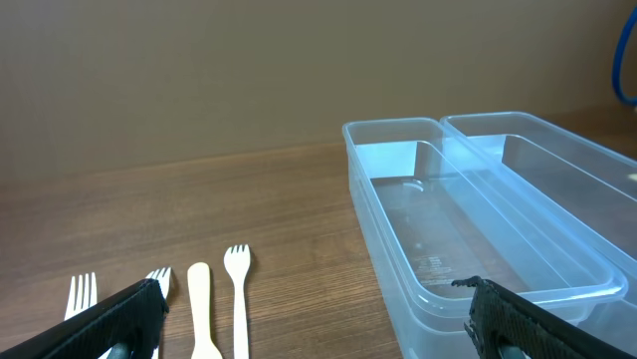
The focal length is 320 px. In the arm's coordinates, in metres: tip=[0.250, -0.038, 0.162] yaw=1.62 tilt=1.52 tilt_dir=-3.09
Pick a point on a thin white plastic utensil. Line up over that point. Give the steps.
Thin white plastic utensil: at (195, 269)
Spot straight below the gripper: below the picture
Gap right in the picture ≈ -0.138 m
Gap up in the picture ≈ 0.188 m
Picture right, in the arm's axes = (cos(yaw), sin(yaw)) = (cos(1.62), sin(1.62)) = (-0.049, 0.999)
Picture up, in the arm's axes = (-sin(yaw), cos(yaw)) = (-0.999, -0.049)
Move = gap right × picture right + gap up × picture up = -0.138 × (-0.049, 0.999) + 0.188 × (-0.999, -0.049) = (-0.181, -0.147) m
New position = tip + move = (0.250, -0.038) + (-0.181, -0.147) = (0.069, -0.185) m
Length of the move = √((-0.181)² + (-0.147)²) = 0.233 m
Lined up to begin with (within 0.02 m)? 0.233 ≥ 0.02, so no
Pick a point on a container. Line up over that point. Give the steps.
Container: at (445, 233)
Spot straight below the gripper: below the picture
Gap right in the picture ≈ 0.145 m
Gap up in the picture ≈ 0.239 m
Picture right, in the arm's axes = (cos(yaw), sin(yaw)) = (cos(1.62), sin(1.62)) = (-0.049, 0.999)
Picture up, in the arm's axes = (-sin(yaw), cos(yaw)) = (-0.999, -0.049)
Move = gap right × picture right + gap up × picture up = 0.145 × (-0.049, 0.999) + 0.239 × (-0.999, -0.049) = (-0.246, 0.133) m
New position = tip + move = (0.250, -0.038) + (-0.246, 0.133) = (0.004, 0.095) m
Length of the move = √((-0.246)² + 0.133²) = 0.280 m
Lined up to begin with (within 0.02 m)? 0.280 ≥ 0.02, so no
